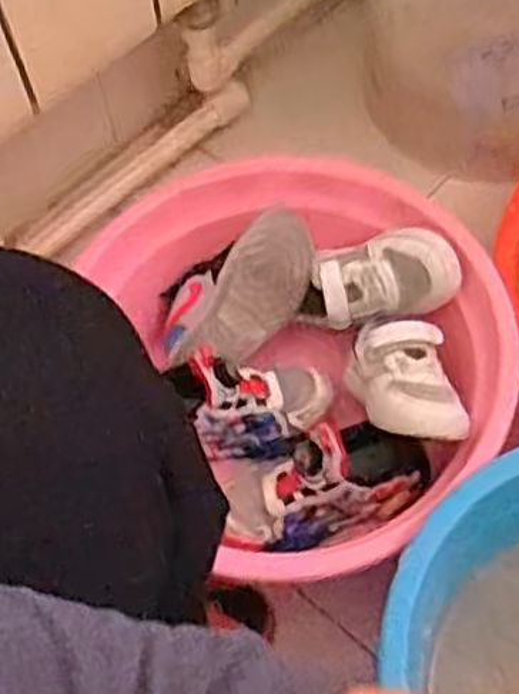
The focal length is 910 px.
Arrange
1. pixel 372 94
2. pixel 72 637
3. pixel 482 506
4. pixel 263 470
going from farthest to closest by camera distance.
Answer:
pixel 372 94
pixel 263 470
pixel 482 506
pixel 72 637

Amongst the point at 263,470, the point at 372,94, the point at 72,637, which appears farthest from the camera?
the point at 372,94

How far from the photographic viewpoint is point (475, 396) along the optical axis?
2.326 feet

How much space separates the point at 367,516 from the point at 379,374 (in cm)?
12.0

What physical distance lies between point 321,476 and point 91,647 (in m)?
0.426

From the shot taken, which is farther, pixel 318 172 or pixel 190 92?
pixel 190 92

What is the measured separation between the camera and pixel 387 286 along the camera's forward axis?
30.28 inches

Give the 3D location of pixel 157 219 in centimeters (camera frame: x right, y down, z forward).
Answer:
(-8.9, -11.2, 80.5)

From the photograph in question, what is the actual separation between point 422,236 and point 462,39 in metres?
0.188

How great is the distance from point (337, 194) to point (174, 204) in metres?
0.144

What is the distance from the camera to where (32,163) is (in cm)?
81.5

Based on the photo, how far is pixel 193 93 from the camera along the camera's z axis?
0.999m

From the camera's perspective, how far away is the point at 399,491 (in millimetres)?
749

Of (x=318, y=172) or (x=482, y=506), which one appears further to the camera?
(x=318, y=172)

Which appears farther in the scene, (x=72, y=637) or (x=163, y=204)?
(x=163, y=204)

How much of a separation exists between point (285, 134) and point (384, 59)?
0.488 ft

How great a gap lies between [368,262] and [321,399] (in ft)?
0.409

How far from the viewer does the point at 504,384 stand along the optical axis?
0.690 m

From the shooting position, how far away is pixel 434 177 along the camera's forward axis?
0.938 metres

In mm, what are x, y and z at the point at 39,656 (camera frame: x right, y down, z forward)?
(-68, 95, 285)

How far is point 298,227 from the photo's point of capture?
29.97 inches

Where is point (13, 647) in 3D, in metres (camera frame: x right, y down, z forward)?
(-0.075, 0.092, 0.285)

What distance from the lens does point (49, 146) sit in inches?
32.32
